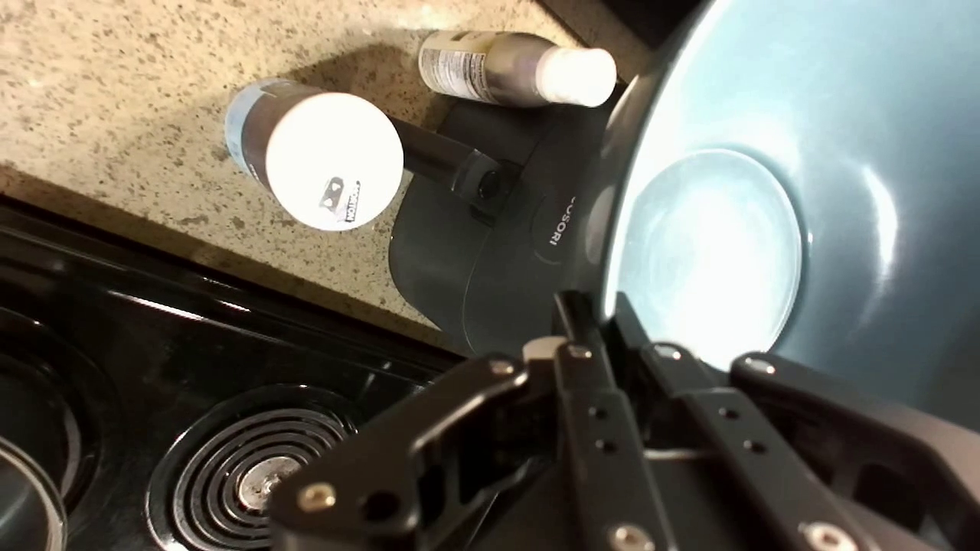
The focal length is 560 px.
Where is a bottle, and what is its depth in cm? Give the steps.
Position in the image: (494, 67)
Endpoints: (515, 105), (519, 33)
Size in the image = √((519 - 515)² + (105 - 33)²) = 72 px
Actual size ≈ 4.9 cm
Distance from the camera = focal length · actual size / size in the image = 560 · 4.9 / 72 = 38.1 cm
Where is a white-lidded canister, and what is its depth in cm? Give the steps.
Position in the image: (315, 142)
Endpoints: (297, 219), (326, 92)
Size in the image = √((326 - 297)² + (219 - 92)²) = 130 px
Actual size ≈ 7.8 cm
Distance from the camera = focal length · actual size / size in the image = 560 · 7.8 / 130 = 33.6 cm
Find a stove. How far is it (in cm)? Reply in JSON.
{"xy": [199, 381], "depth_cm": 43.0}
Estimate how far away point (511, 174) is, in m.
0.403
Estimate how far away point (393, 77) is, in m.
0.488
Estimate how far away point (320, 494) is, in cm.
8.4
